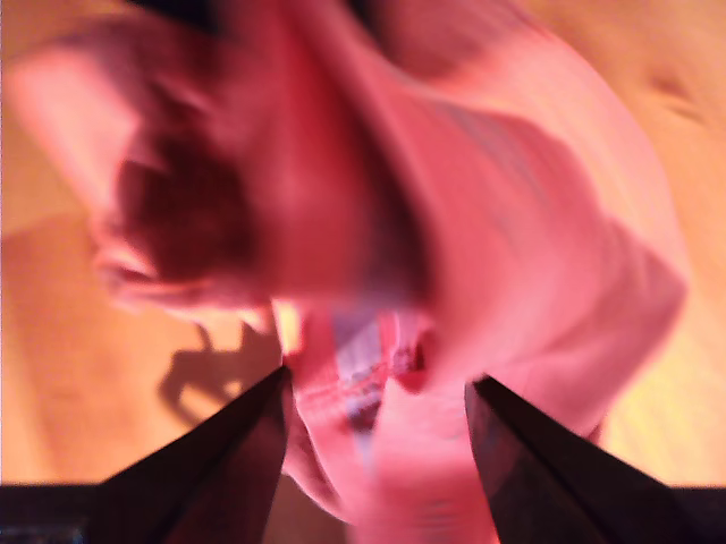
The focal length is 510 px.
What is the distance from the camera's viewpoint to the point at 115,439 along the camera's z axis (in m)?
0.220

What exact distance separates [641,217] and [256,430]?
196mm

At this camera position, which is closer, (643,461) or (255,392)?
(255,392)

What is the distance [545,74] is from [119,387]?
0.769ft

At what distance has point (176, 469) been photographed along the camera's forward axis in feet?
0.271

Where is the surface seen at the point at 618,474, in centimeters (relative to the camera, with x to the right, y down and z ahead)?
(3.9, 3.2, 8.1)

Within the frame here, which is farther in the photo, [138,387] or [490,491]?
[138,387]

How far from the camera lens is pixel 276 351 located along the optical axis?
0.731 ft

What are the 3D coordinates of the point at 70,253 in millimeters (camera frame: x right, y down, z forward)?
(-135, -8, 234)

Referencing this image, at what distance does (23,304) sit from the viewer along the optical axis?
0.232 m

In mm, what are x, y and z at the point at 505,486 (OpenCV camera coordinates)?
(27, 43, 103)

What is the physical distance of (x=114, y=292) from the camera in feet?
0.756

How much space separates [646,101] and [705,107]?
0.026 meters

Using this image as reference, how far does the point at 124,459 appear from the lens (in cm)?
21.8

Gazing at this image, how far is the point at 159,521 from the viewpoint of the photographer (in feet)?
0.219

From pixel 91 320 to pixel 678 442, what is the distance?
0.253m

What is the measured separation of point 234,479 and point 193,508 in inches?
0.61

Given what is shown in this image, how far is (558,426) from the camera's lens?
97mm

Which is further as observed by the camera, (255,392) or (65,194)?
(65,194)

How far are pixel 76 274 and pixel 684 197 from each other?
271 mm

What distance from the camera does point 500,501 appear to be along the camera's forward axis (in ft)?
0.347
